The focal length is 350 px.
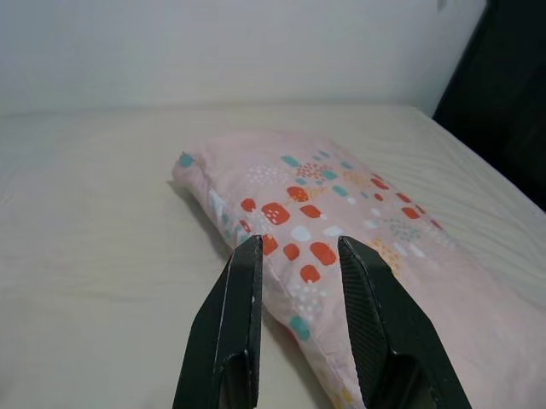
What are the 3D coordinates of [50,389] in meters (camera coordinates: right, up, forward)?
(-0.258, -0.221, 0.401)

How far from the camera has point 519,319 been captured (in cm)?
44.7

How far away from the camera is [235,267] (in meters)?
0.09

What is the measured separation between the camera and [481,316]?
1.410 feet

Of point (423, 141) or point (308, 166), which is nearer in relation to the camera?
point (308, 166)

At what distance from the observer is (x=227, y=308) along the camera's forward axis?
7.5 cm

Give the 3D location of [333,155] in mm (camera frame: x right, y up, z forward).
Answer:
(117, 86, 663)

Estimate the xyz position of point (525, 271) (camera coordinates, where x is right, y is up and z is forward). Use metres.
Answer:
(0.518, -0.146, 0.703)

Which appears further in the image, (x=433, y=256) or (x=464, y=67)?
(x=464, y=67)

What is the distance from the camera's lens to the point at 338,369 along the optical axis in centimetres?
37.5

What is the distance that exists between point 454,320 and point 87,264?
51.7cm

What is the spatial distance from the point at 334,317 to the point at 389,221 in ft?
0.64

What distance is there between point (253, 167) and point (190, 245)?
168 millimetres

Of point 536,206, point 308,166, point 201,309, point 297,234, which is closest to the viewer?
point 201,309

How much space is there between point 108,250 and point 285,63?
678 mm

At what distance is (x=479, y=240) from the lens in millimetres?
744

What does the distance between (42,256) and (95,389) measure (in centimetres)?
23.8

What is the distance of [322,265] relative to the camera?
0.43 metres

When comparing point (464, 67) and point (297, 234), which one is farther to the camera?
point (464, 67)

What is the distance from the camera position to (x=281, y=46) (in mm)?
919

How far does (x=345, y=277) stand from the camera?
0.10 meters

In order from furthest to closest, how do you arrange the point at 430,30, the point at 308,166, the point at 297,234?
the point at 430,30 → the point at 308,166 → the point at 297,234

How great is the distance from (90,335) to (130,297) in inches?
2.62
